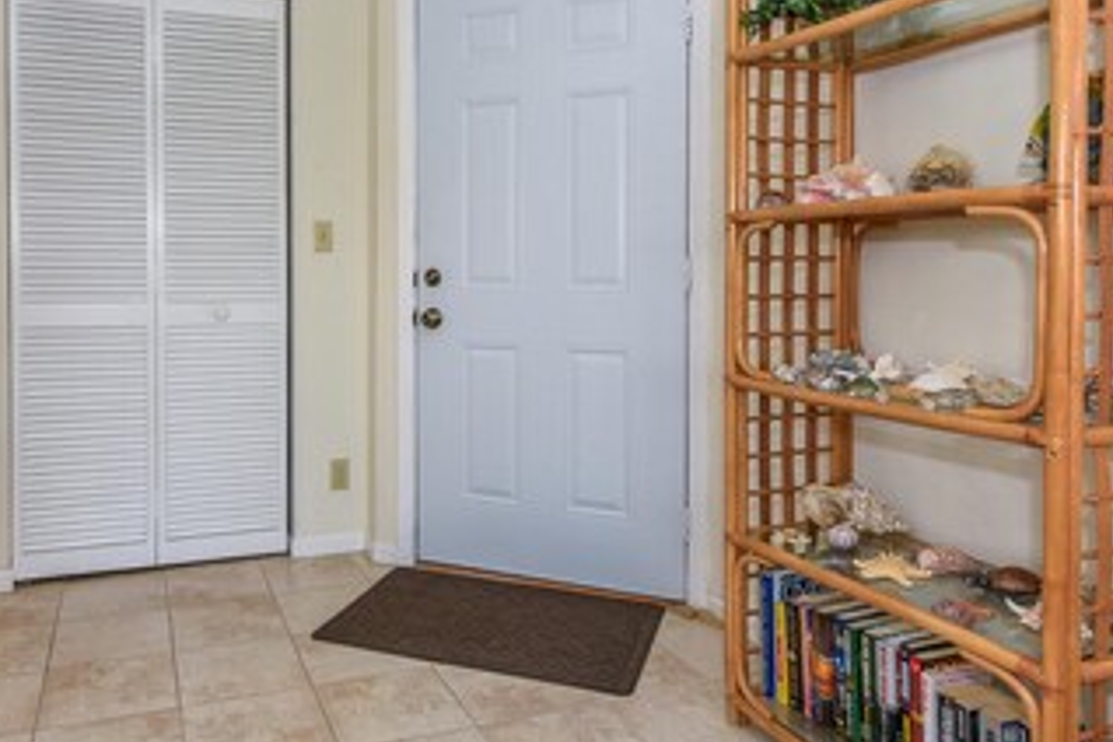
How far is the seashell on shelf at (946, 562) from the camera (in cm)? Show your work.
Edges: (916, 558), (984, 565)
Physical size ≈ 13.2 cm
Size in the image = √((984 − 916)² + (565 − 558)²) = 68 px
Focal length ≈ 930 px
Distance = focal length × physical size / size in the image = 930 × 13.2 / 68 = 180.5 cm
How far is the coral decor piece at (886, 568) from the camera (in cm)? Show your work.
Edges: (851, 561), (931, 575)
Physical size ≈ 15.6 cm
Size in the image = √((931 − 851)² + (575 − 561)²) = 81 px
Distance = focal length × physical size / size in the image = 930 × 15.6 / 81 = 179.1 cm
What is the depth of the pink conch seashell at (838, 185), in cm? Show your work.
Edges: (793, 198), (893, 184)
Physical size ≈ 20.5 cm
Size in the image = √((893 − 793)² + (198 − 184)²) = 101 px
Distance = focal length × physical size / size in the image = 930 × 20.5 / 101 = 188.8 cm
